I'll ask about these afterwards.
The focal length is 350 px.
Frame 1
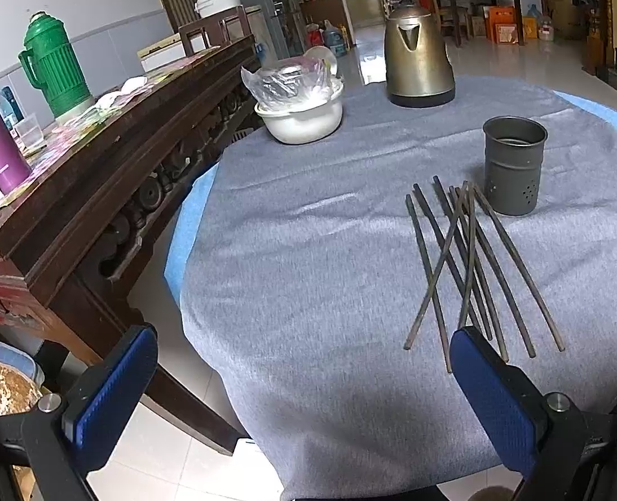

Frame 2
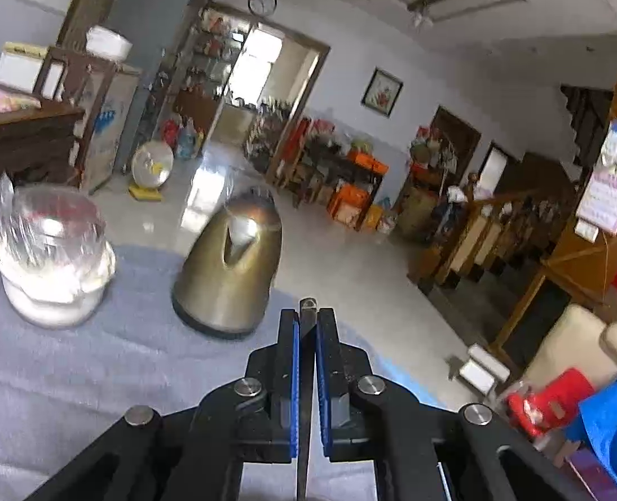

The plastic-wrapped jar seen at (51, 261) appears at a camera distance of 31.5cm.
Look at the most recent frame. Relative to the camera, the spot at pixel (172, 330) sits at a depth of 48.3cm.
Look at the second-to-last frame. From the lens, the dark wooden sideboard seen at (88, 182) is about 39.9cm away.
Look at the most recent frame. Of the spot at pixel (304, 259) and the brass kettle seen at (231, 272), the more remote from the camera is the spot at pixel (304, 259).
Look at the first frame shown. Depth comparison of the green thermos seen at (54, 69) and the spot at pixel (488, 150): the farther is the green thermos seen at (54, 69).
